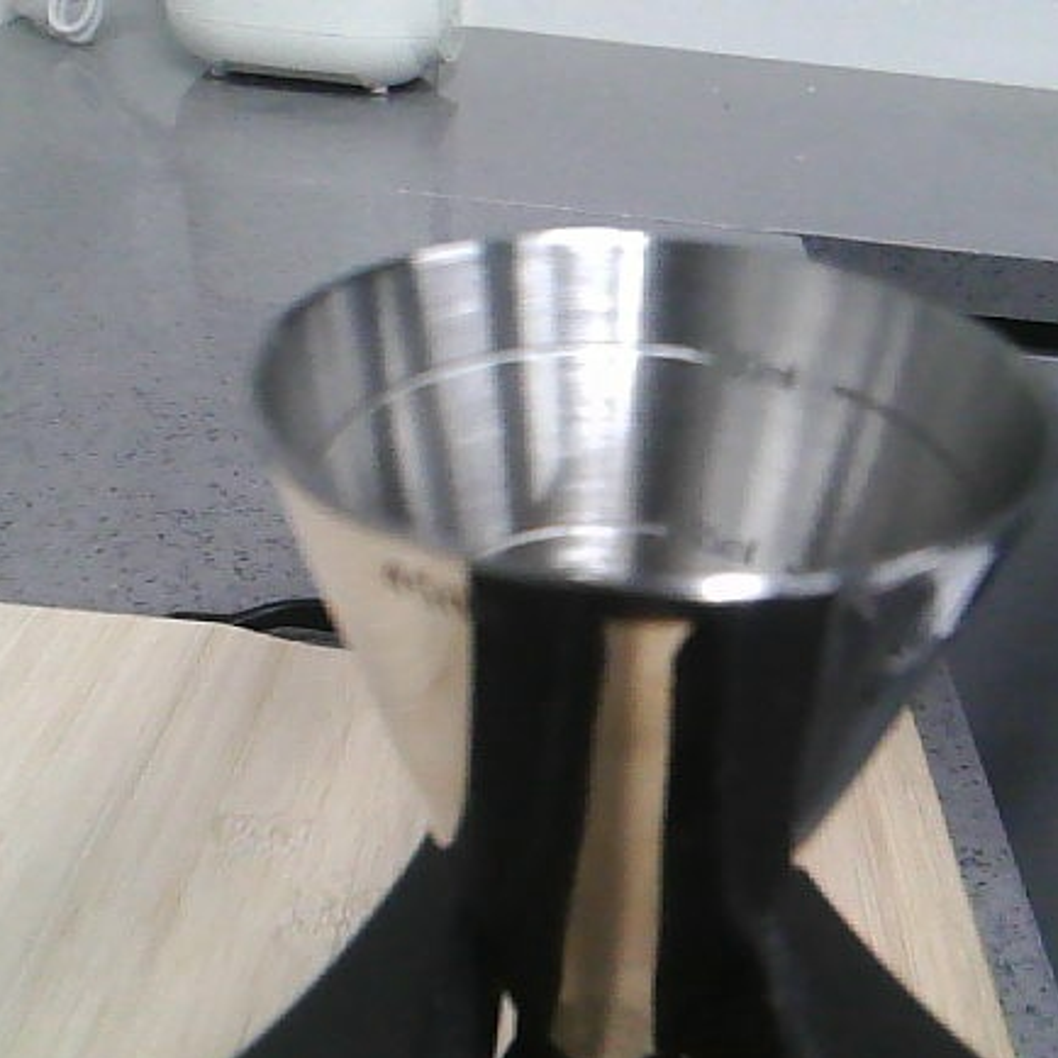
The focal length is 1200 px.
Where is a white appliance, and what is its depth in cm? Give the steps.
Position in the image: (357, 42)
Endpoints: (184, 46), (454, 46)
Size in pixels = 454 - 184 = 270 px
Real size ~ 20.0 cm
Depth = focal length * real size / size in pixels = 1200 * 20.0 / 270 = 88.9 cm
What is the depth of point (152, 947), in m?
0.225
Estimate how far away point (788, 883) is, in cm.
8.8
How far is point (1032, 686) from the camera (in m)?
0.925
